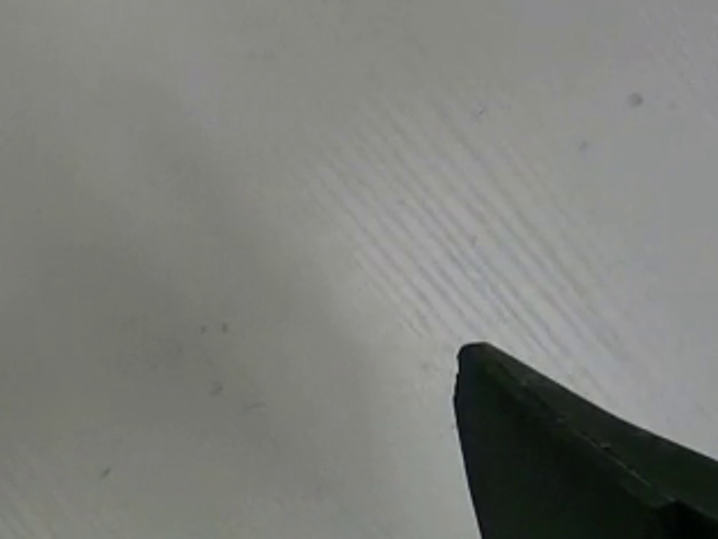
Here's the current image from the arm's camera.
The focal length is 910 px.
What's the range from the camera to the surface at (687, 365)? (in cm) No need to be exact. Answer: 29 centimetres
Compute the depth of the surface at (297, 3) in camera coordinates. (in cm) No need to be exact. Answer: 28 centimetres
What's the distance from my viewpoint to the surface at (1, 503)? (in cm) No need to be exact. Answer: 28 centimetres
